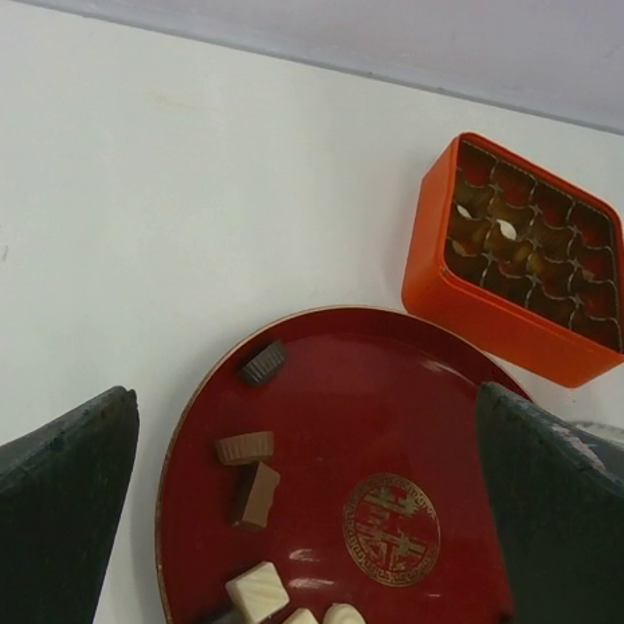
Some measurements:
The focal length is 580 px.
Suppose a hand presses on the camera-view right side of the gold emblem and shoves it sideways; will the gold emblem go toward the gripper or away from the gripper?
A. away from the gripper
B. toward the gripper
B
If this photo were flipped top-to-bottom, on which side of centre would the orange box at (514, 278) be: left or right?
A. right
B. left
A
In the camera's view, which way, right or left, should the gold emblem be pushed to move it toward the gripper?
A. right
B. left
B
